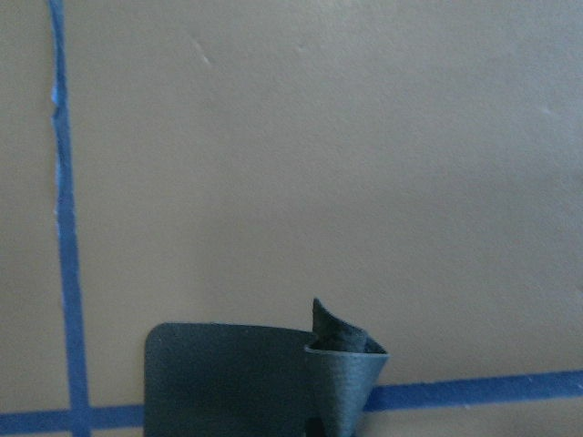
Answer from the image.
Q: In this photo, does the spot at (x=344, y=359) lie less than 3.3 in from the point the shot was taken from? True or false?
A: False.
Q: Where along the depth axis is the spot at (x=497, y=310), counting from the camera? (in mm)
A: Close to 171 mm.
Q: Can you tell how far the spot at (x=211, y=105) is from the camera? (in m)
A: I'd estimate 0.198 m.
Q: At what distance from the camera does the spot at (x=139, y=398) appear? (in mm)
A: About 189 mm.
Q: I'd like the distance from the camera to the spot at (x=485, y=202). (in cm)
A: 17.6 cm, roughly.
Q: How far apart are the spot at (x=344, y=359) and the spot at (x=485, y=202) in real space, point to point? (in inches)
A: 3.8 in
